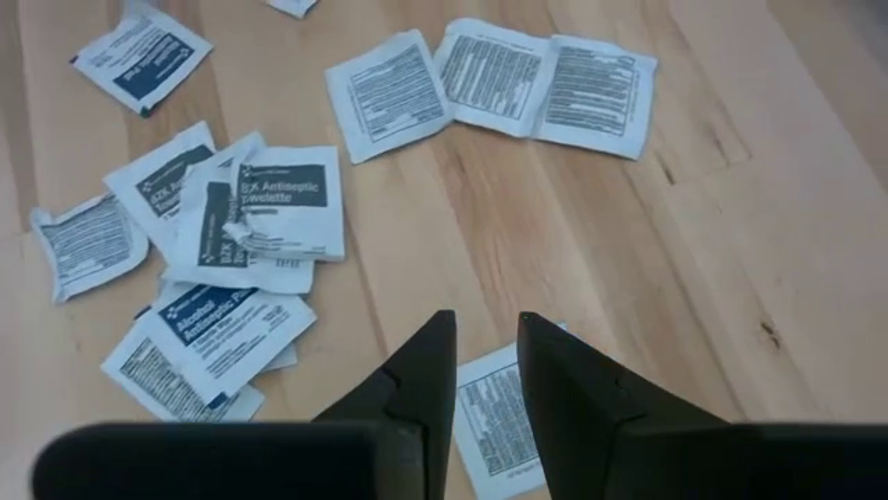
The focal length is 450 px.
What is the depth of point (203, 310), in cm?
17.9
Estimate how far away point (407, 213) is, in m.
0.20
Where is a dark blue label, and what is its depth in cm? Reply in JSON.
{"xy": [204, 304], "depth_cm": 17.9}
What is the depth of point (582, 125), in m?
0.20
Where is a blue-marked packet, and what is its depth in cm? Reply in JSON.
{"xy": [219, 328], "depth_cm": 17.7}
